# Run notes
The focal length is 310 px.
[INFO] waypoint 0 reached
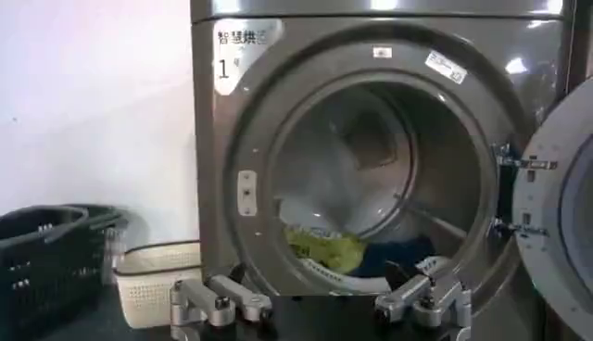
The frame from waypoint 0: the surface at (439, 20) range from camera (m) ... 0.24
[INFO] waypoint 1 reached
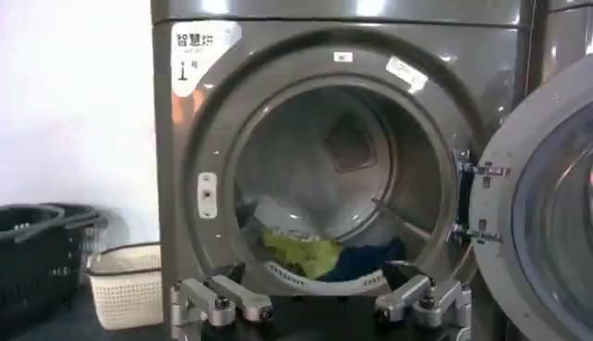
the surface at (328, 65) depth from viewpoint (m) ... 0.26
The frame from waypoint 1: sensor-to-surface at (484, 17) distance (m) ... 0.27
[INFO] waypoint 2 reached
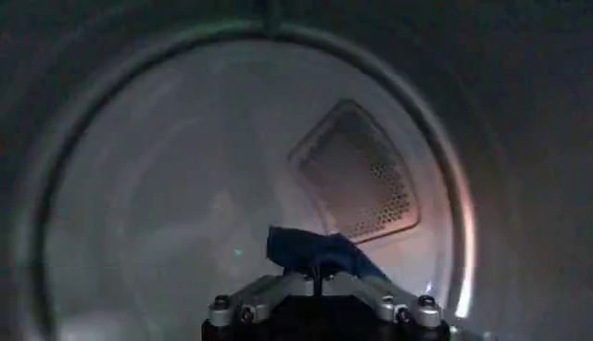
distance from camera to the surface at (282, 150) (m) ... 0.37
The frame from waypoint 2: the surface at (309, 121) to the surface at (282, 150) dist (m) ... 0.05
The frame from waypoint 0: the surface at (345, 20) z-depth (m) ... 0.24
